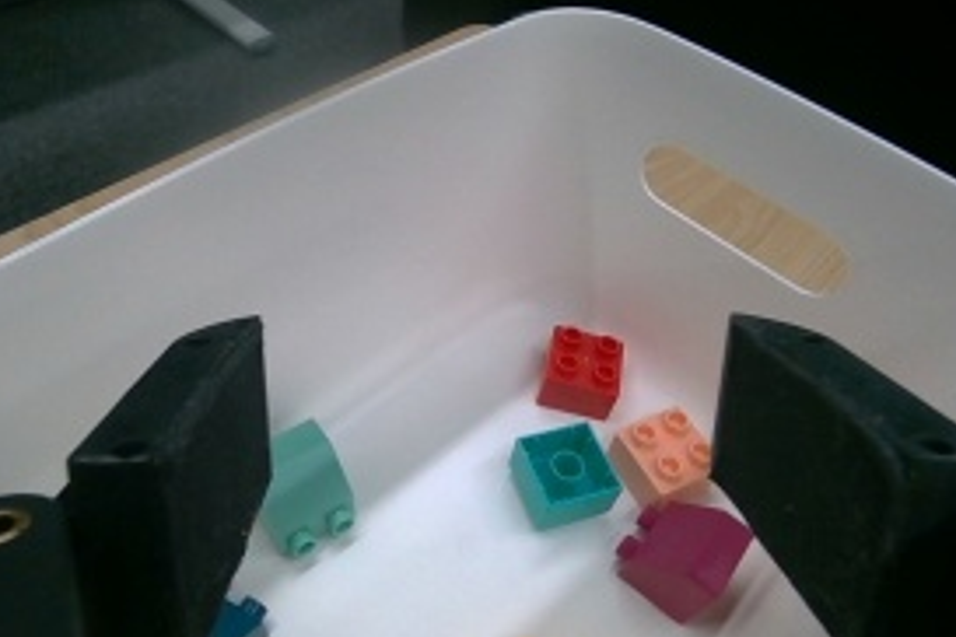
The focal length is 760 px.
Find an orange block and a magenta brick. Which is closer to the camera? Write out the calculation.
Orange block: pixel (660, 446), depth ~ 30.2 cm
Magenta brick: pixel (681, 554), depth ~ 26.4 cm
Compare the depths: 26.4 < 30.2
Closer to the camera: magenta brick
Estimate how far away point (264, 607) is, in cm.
25.3
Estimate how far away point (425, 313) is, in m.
0.329
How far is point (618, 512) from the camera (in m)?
0.304
